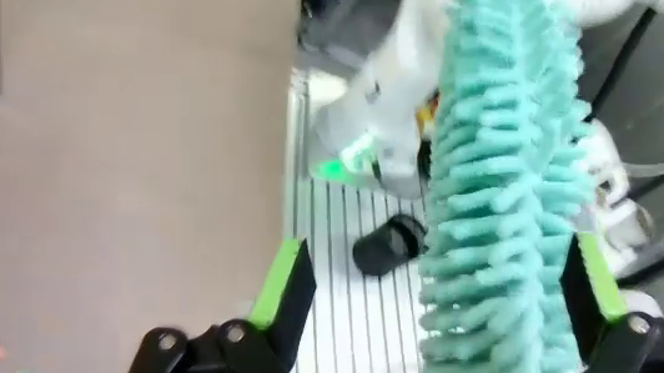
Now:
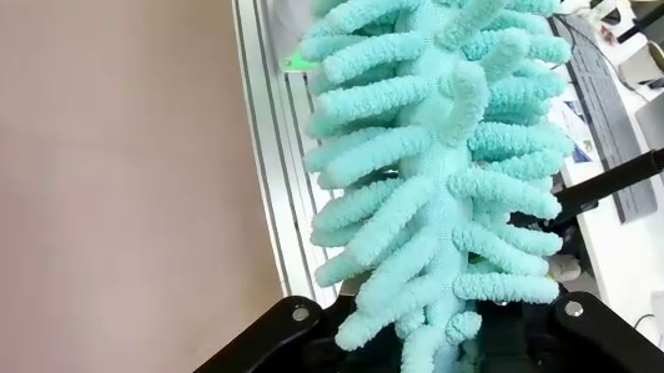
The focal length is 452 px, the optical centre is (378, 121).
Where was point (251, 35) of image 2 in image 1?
[292, 142]
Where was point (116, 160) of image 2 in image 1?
[171, 201]
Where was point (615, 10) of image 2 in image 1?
[612, 179]
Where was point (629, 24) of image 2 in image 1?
[623, 193]
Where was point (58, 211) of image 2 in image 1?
[109, 224]
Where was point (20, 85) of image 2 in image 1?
[102, 113]
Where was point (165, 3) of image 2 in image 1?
[236, 90]
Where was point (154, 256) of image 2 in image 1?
[183, 287]
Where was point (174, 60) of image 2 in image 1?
[235, 138]
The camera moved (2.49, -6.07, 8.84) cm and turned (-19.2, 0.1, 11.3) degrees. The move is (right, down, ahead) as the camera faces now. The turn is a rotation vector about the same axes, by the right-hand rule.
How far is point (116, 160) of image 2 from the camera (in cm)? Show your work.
In image 1: (171, 201)
Lens distortion: too large to triangulate
Depth: about 37.5 cm
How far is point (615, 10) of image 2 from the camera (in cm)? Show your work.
In image 1: (612, 179)
Lens distortion: too large to triangulate
Depth: about 99.7 cm
